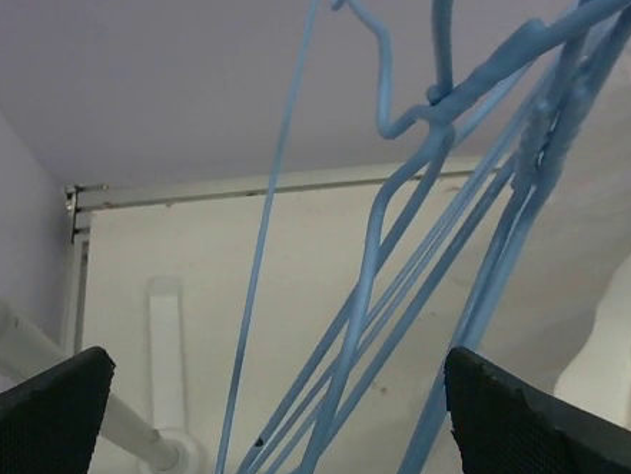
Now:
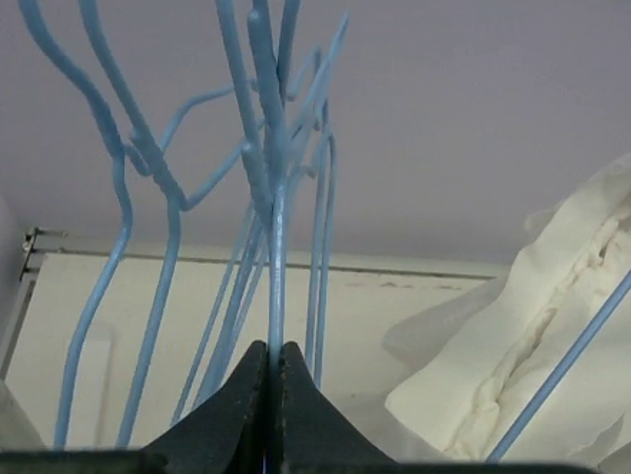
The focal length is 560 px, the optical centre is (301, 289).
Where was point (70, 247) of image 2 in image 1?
[115, 199]
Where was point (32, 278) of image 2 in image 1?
[84, 239]
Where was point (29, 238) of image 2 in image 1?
[70, 196]
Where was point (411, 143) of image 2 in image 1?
[471, 31]
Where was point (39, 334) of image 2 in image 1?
[104, 296]
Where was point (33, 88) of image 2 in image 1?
[46, 38]
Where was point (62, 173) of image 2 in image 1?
[92, 125]
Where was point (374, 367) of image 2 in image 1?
[450, 282]
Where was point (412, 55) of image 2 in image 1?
out of view
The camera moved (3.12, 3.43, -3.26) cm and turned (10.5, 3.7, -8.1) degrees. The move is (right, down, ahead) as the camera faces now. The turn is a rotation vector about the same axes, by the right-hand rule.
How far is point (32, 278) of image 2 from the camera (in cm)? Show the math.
Same point in image 1: (84, 239)
Lens distortion: small
With the camera's turn undone = (84, 239) rotated by (-10.5, -3.7, 8.1) degrees = (45, 308)
Parallax in y = 308 - 278 = 30 px
Pixels from centre = 308 - 289 = 19 px
Depth = (focal length * move down - pixels from centre * move ahead) / parallax = (560 * 3.43 - 19 * (-3.26)) / 30 = (1920.8 - (-61.94)) / 30 = 1982.74 / 30 = 66.1 cm
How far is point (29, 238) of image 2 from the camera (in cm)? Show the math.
Same point in image 1: (70, 196)
Lens distortion: small
With the camera's turn undone = (70, 196) rotated by (-10.5, -3.7, 8.1) degrees = (40, 264)
Parallax in y = 264 - 238 = 26 px
Pixels from centre = 264 - 289 = -25 px
Depth = (focal length * move down - pixels from centre * move ahead) / parallax = (560 * 3.43 - (-25) * (-3.26)) / 26 = (1920.8 - 81.5) / 26 = 1839.3 / 26 = 70.7 cm
